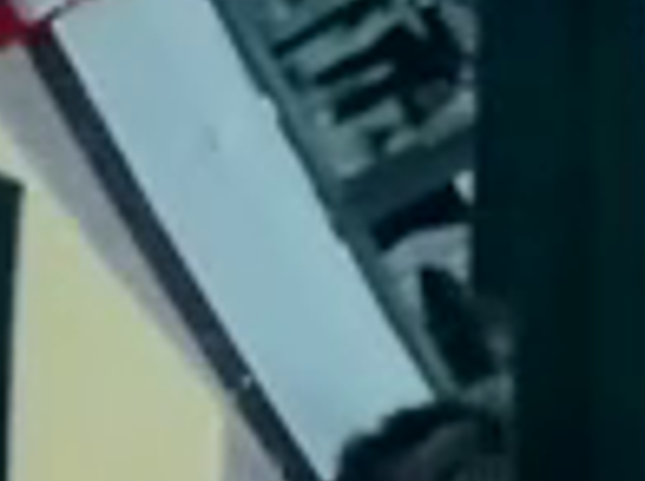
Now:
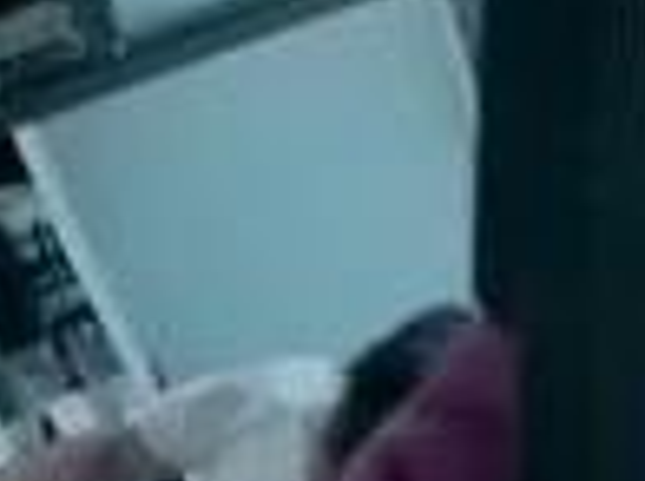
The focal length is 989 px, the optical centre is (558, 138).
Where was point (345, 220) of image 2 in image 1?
out of view
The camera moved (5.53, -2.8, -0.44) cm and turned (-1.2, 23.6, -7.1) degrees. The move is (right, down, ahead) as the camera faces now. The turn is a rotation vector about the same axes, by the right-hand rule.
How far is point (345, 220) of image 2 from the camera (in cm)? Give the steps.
Match in image 1: out of view, so can't triangulate
Depth by eye ≈ 279.4 cm
